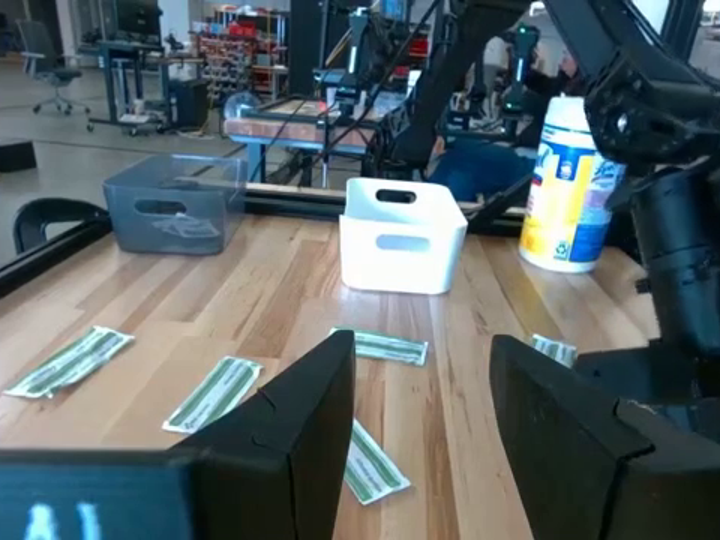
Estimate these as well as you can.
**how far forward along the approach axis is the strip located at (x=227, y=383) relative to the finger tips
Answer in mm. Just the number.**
225

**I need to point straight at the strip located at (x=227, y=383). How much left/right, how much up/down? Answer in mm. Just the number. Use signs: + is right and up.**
-135, -150

